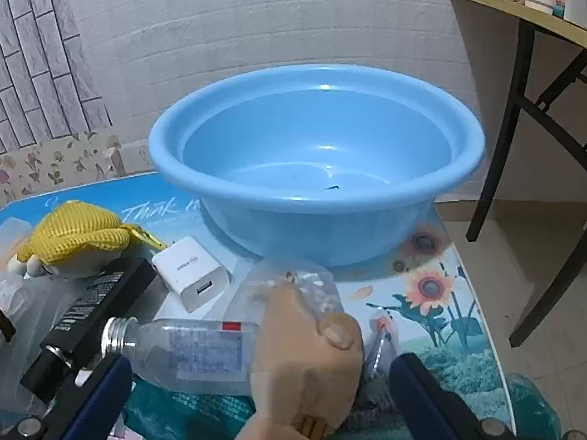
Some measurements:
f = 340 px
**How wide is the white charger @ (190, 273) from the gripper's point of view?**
37mm

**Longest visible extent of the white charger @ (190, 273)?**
53mm

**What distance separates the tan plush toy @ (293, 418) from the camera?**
125mm

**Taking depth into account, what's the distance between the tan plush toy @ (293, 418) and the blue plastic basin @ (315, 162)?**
277mm

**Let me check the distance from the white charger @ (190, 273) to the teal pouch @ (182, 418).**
99mm

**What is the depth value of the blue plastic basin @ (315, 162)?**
344mm

